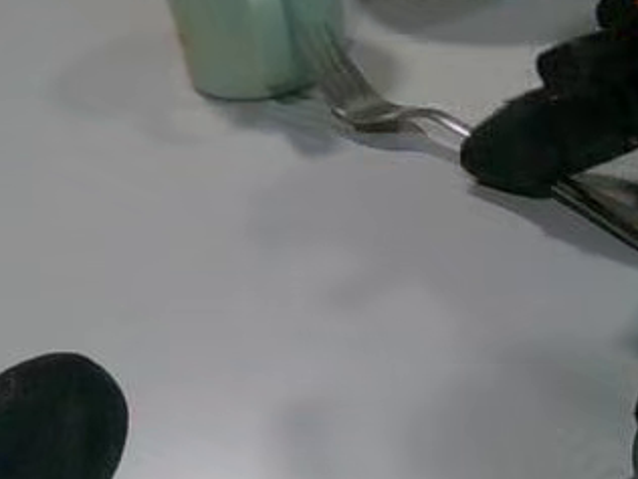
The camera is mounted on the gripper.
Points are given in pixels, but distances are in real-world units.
Calculate the distance from the spot at pixel <568, 168> to the spot at pixel <414, 342>. -> 7.8 cm
Calculate the distance from the spot at pixel <523, 348> to the spot at pixel <495, 217>. -> 6.2 cm
Calculate the distance from the spot at pixel <128, 87> to the spot at pixel <116, 184>. -> 8.2 cm
The spot at pixel <128, 87> or the spot at pixel <523, 348>: which one is nearer the camera? -> The spot at pixel <523, 348>
